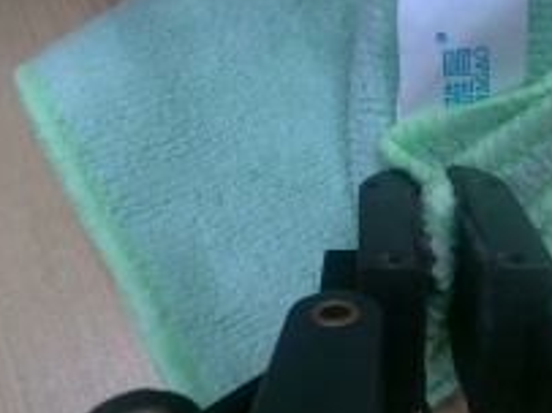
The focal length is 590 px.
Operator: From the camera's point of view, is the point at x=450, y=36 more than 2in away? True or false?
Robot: true
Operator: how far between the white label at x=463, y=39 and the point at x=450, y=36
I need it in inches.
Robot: 0.1in
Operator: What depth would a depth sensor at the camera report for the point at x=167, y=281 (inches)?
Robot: 4.4in
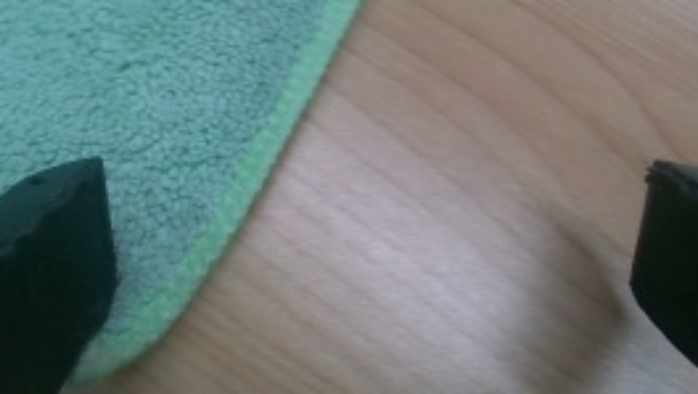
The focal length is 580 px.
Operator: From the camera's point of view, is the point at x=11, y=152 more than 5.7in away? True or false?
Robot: false
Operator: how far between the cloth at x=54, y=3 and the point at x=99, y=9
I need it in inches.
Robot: 0.3in
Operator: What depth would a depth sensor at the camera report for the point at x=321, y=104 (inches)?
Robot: 4.5in
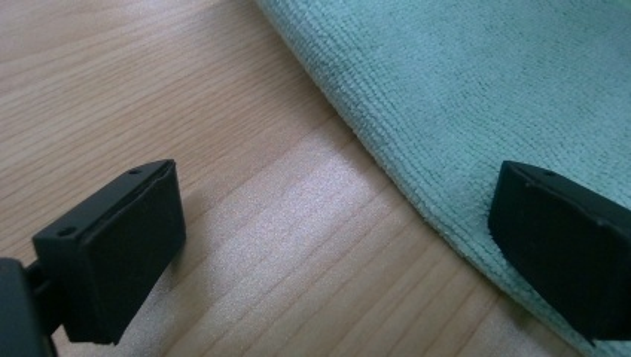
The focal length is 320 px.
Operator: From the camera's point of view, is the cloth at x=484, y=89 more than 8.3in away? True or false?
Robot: false
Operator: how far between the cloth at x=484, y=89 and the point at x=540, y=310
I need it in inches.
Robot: 2.7in
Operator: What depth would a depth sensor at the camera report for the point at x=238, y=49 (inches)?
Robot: 4.9in
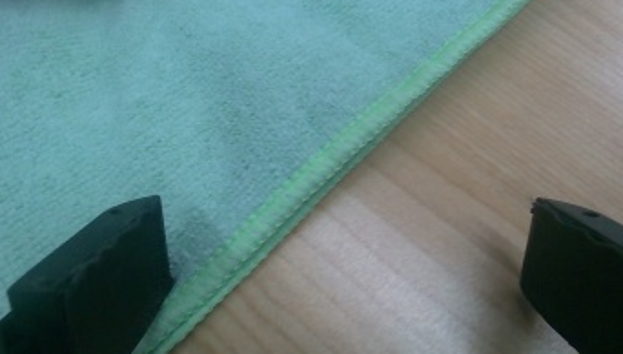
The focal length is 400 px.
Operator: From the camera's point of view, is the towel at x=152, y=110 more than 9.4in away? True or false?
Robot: false
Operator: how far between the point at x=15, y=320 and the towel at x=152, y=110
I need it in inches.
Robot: 2.4in
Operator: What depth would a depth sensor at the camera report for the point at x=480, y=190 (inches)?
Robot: 4.4in
